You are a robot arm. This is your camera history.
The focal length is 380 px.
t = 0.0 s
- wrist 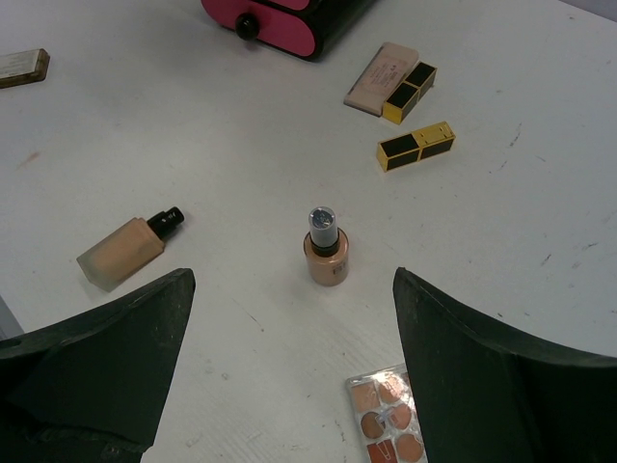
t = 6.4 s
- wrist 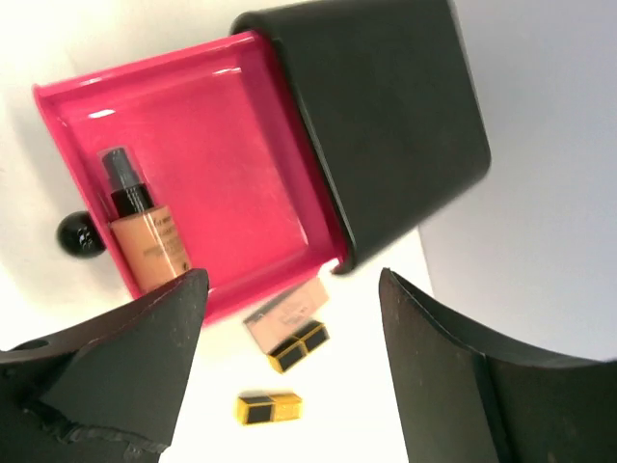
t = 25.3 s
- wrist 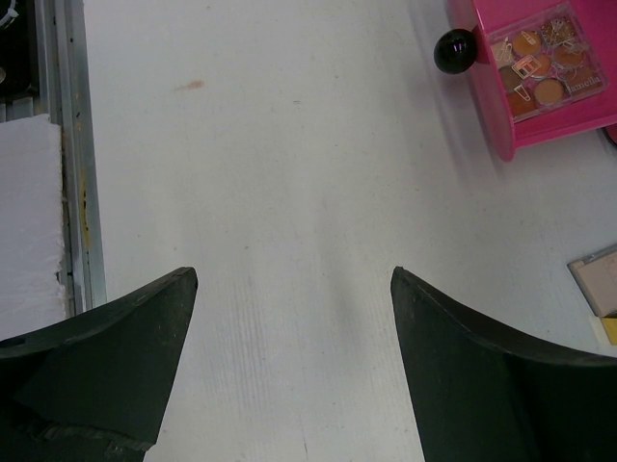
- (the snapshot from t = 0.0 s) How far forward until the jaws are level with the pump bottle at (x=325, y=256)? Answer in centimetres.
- about 9.2 cm
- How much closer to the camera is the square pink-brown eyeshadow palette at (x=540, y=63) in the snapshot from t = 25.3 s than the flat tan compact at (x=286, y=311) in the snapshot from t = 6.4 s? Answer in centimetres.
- 16.4 cm
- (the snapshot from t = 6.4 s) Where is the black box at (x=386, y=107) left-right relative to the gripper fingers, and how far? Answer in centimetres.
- 6.3 cm to the right
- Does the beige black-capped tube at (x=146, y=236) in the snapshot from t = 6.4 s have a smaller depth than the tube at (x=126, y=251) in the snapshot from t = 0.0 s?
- yes
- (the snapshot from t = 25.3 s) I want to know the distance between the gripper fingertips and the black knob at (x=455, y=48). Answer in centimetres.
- about 21.9 cm
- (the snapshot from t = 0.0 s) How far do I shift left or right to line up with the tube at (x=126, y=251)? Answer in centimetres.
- 16.0 cm to the left
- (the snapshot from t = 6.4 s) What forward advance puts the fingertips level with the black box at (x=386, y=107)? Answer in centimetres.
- about 17.2 cm
